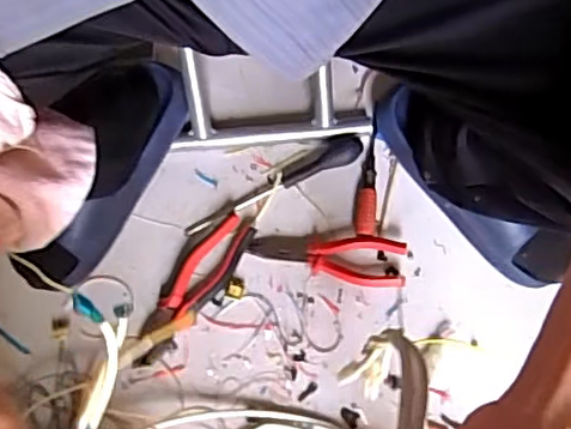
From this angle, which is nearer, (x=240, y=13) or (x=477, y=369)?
(x=240, y=13)

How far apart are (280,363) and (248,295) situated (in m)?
0.082

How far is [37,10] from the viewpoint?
438 millimetres

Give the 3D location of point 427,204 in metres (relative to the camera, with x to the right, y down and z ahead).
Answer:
(0.164, -0.012, 0.786)

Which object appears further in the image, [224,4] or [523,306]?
[523,306]

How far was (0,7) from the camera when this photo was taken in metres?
0.430

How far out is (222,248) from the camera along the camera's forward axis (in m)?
0.765

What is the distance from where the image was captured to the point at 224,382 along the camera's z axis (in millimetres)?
740

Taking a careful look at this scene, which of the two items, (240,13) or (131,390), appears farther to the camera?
(131,390)

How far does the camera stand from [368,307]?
75.7 centimetres

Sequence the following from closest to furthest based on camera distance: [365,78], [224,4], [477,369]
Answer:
[224,4] → [477,369] → [365,78]

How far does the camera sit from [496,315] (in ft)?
2.471

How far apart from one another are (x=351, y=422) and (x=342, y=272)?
0.157 m

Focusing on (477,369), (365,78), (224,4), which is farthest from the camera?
(365,78)

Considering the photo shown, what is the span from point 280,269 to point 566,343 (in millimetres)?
488

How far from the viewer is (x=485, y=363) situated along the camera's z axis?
736mm

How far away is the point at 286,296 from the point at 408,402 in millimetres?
368

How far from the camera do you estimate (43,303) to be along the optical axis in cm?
76.0

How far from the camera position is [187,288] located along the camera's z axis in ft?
2.498

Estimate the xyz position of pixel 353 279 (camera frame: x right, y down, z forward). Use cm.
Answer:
(7.4, 7.0, 74.3)

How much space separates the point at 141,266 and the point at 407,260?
11.67 inches

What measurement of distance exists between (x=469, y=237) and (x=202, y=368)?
1.063 feet

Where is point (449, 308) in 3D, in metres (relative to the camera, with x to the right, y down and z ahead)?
(0.181, 0.104, 0.754)
